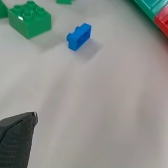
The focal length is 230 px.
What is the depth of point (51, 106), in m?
0.187
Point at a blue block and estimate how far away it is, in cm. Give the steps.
Location: (78, 35)
Edges: (68, 46), (89, 24)
Span in pixels = sqrt((89 - 68)^2 + (46 - 24)^2) = 30 px
Actual span: about 3.3 cm
Depth = focal length * actual span / span in pixels = 230 * 3.3 / 30 = 25.3 cm
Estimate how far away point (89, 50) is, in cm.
24.1
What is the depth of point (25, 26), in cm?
22.8
